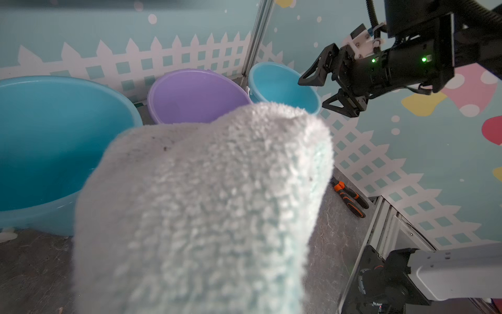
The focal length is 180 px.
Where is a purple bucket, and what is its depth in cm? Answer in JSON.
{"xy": [192, 95], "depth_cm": 44.3}
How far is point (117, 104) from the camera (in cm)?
30.5
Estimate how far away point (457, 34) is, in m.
0.205
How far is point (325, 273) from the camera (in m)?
0.433
